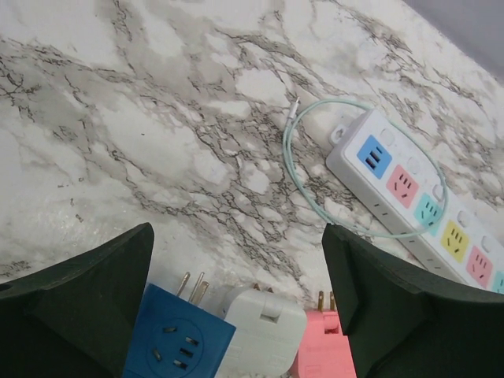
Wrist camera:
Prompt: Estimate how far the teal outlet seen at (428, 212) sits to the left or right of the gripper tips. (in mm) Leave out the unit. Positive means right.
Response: +183

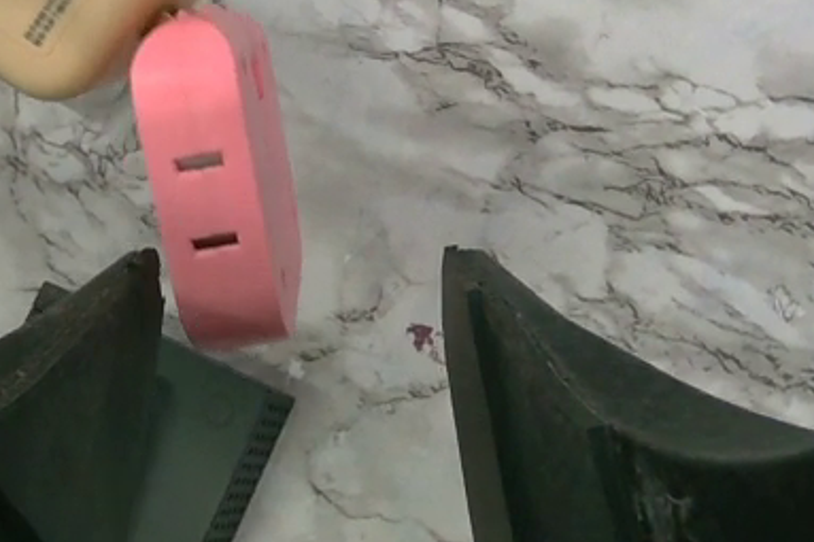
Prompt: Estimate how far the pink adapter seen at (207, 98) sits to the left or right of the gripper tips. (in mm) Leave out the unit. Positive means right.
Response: -13

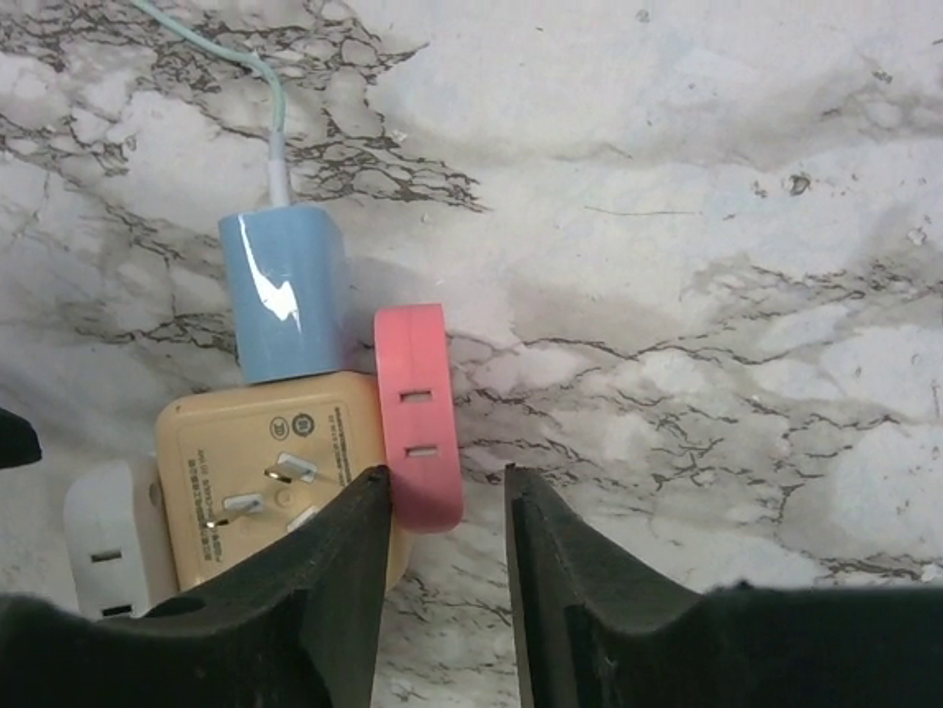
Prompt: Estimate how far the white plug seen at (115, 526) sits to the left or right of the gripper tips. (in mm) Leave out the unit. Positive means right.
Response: -77

